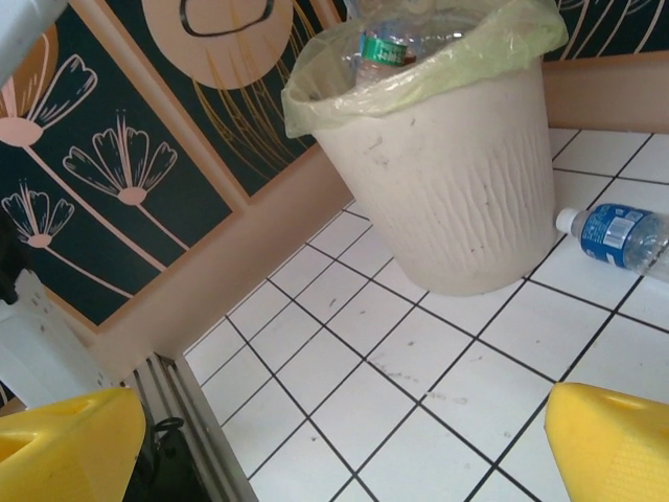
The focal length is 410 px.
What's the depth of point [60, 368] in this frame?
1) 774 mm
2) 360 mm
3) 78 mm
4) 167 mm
2
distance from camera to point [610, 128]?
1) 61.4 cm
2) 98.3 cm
1
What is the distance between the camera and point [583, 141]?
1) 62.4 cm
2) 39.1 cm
1
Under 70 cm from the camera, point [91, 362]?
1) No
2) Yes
2
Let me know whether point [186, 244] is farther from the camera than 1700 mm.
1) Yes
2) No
2
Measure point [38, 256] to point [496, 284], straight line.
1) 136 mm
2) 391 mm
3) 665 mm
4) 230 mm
3
